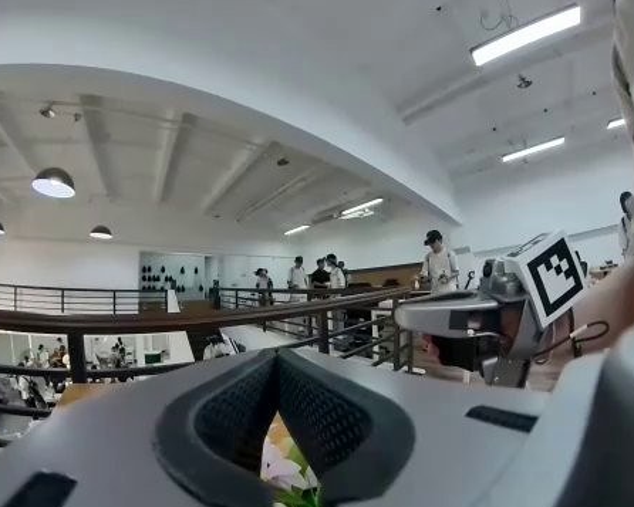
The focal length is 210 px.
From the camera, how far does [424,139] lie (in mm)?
3564

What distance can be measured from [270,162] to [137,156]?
2735 mm

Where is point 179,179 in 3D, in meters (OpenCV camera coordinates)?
(-3.183, -1.758, 4.222)

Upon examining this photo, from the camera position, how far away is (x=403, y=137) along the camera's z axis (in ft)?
9.217

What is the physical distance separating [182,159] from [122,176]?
160.2 cm

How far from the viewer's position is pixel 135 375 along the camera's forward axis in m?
0.578

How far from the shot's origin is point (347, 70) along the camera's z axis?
2.086 meters

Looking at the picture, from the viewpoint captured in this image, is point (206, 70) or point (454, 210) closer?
point (206, 70)

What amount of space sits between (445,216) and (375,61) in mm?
2863

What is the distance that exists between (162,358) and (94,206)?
15.425 ft

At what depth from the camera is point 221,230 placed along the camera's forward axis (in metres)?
5.897

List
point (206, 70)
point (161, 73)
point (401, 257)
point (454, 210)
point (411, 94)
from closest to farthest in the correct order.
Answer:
1. point (161, 73)
2. point (206, 70)
3. point (411, 94)
4. point (454, 210)
5. point (401, 257)

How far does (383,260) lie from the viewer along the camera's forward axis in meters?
5.923

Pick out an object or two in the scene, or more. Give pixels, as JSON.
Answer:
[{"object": "flower", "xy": [287, 469]}]

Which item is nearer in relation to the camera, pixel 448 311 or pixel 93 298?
pixel 448 311

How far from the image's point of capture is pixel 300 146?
4.851 feet

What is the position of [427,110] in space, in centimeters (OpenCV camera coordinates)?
(172.6, -210.3, 275.8)

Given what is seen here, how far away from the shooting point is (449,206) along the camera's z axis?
3.923 meters
